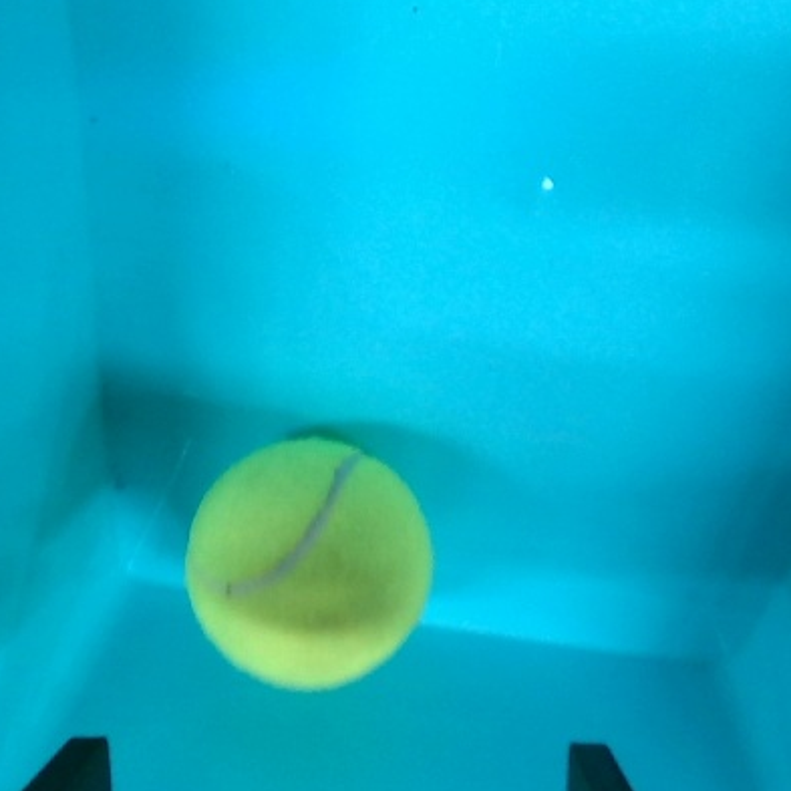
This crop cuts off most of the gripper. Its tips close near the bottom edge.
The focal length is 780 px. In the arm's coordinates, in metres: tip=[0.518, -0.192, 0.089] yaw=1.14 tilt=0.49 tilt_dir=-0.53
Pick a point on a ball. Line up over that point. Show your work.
Ball: pixel (308, 548)
Going straight down, the gripper lands at: (359, 631)
Error right in the picture ≈ -0.012 m
Error up in the picture ≈ 0.019 m
Picture right, in the arm's axes = (cos(yaw), sin(yaw)) = (cos(1.14), sin(1.14)) = (0.418, 0.909)
Picture up, in the arm's axes = (-sin(yaw), cos(yaw)) = (-0.909, 0.418)
Move = error right · picture right + error up · picture up = -0.012 · (0.418, 0.909) + 0.019 · (-0.909, 0.418) = (-0.022, -0.003) m
New position = tip + move = (0.518, -0.192) + (-0.022, -0.003) = (0.496, -0.195) m
Length of the move = √((-0.022)² + (-0.003)²) = 0.022 m
Already lined up (within 0.02 m)? 0.022 ≥ 0.02, so no
